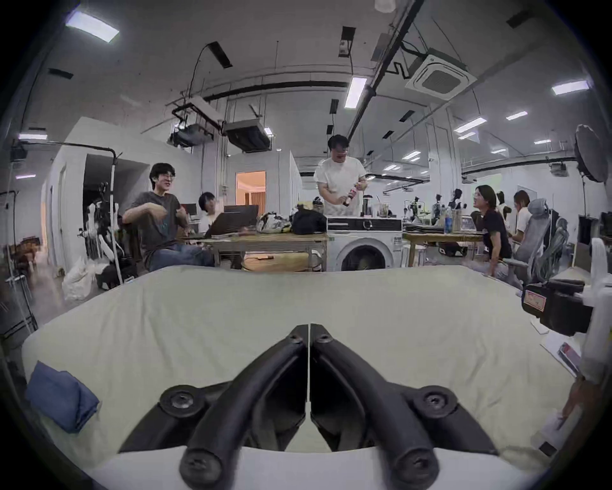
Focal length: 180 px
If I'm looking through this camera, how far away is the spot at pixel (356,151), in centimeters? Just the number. 794.4
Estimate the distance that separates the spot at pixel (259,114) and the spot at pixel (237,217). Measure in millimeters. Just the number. 6862
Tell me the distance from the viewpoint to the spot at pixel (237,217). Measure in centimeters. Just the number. 129.5
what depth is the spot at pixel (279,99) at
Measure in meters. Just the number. 5.064
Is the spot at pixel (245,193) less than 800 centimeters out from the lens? Yes.
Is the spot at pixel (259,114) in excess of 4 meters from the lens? Yes.
